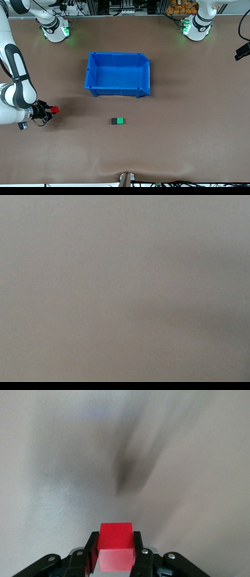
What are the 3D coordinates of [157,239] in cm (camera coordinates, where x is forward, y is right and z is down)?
(59.1, 5.0, -7.7)

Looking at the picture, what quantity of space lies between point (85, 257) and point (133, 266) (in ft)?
0.253

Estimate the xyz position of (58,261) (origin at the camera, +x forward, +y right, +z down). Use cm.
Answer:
(59.9, -10.7, -4.3)

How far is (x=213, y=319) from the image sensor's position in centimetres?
62.5

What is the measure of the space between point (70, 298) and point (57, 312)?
3.3cm

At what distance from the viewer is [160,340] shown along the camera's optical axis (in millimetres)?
635

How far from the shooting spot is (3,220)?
582 millimetres

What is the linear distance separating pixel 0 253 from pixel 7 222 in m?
0.051

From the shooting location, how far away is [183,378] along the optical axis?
25.71 inches

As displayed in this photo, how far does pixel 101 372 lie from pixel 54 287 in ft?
0.556

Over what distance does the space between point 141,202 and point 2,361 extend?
1.173 feet

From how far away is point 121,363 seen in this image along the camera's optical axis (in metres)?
0.646

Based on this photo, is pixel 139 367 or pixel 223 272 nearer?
pixel 223 272

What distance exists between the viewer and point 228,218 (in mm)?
583

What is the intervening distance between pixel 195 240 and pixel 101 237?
0.483ft

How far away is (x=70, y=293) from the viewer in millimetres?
614

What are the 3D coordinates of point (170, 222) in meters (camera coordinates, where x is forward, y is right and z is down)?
(0.584, 0.069, -0.101)

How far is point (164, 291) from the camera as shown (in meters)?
0.613

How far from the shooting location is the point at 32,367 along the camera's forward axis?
64.7 cm
